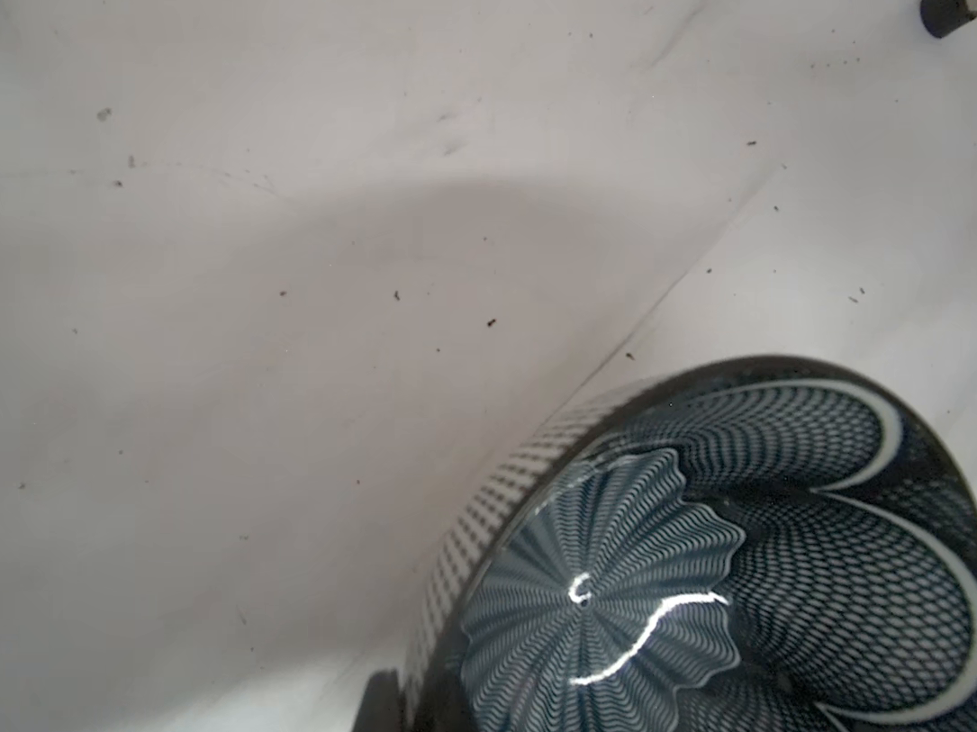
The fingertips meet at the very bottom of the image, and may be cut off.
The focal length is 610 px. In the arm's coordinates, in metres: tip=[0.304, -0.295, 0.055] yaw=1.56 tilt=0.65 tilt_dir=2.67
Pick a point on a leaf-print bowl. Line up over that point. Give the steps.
Leaf-print bowl: pixel (708, 635)
Where the gripper would land: (343, 630)
Error right in the image ≈ 0.080 m
Error up in the image ≈ -0.002 m
Image right, in the arm's axes = (cos(yaw), sin(yaw)) = (cos(1.56), sin(1.56)) = (0.011, 1.000)
Image up, in the arm's axes = (-sin(yaw), cos(yaw)) = (-1.000, 0.011)
Move = error right × image right + error up × image up = 0.080 × (0.011, 1.000) + (-0.002) × (-1.000, 0.011) = (0.003, 0.080) m
New position = tip + move = (0.304, -0.295) + (0.003, 0.080) = (0.307, -0.215) m
Distance to move = √(0.003² + 0.080²) = 0.080 m
Lined up before the move (within 0.02 m)? 0.080 ≥ 0.02, so no
